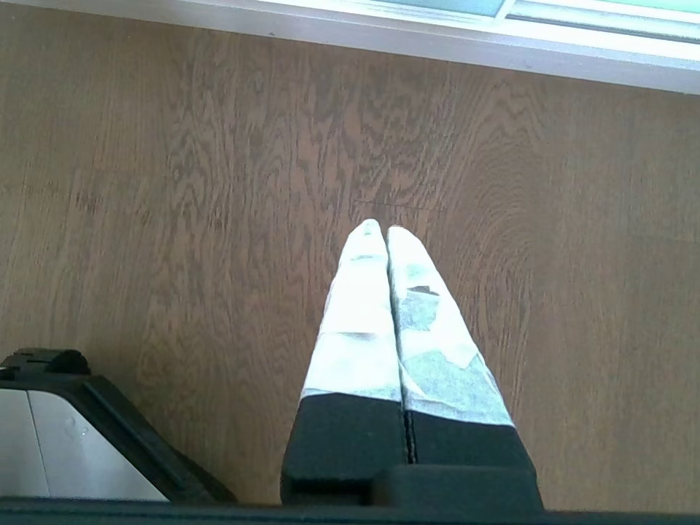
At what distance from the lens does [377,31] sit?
63.2 centimetres

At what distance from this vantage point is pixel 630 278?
66.9cm

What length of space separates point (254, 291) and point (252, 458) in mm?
222

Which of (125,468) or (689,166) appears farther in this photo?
(689,166)

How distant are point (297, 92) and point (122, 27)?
0.262 meters

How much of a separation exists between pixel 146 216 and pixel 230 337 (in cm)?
20.0

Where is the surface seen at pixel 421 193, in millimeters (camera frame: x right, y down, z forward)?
(98, -95, 656)

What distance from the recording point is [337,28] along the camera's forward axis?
633 mm

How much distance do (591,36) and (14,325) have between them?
0.848 metres

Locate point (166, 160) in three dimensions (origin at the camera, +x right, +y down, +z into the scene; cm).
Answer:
(-25.2, -14.0, 64.0)

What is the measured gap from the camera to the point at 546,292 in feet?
2.166

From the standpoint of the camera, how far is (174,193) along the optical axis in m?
0.637

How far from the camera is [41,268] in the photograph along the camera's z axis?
0.621 metres

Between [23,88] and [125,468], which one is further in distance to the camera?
[23,88]

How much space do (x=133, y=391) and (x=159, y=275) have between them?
0.157 meters

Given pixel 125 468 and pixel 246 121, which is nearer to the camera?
pixel 125 468

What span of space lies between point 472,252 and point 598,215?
189 mm

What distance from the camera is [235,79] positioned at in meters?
0.651

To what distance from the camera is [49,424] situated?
0.367m

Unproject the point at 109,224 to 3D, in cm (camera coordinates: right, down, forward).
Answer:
(-32.6, -5.2, 63.0)

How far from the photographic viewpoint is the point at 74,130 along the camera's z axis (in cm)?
63.5
